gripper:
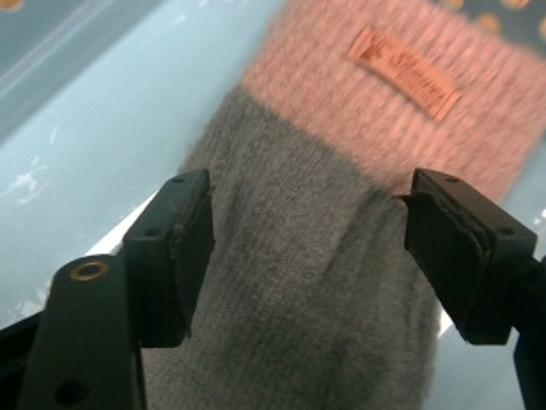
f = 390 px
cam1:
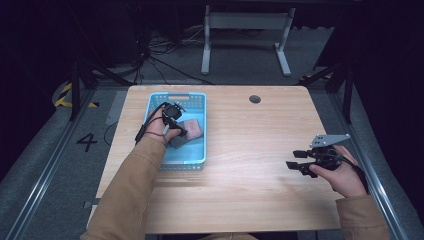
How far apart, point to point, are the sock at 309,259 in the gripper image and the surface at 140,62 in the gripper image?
Approximately 10 cm.
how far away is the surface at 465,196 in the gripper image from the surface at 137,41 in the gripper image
Approximately 13 cm.
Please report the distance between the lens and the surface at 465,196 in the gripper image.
Approximately 9 cm.
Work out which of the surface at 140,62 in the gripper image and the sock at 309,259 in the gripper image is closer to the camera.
The sock at 309,259 in the gripper image.
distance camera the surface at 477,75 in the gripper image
Approximately 12 cm.
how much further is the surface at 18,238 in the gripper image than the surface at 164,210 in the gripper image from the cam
Approximately 6 cm.
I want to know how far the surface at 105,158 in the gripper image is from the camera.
Approximately 15 cm.
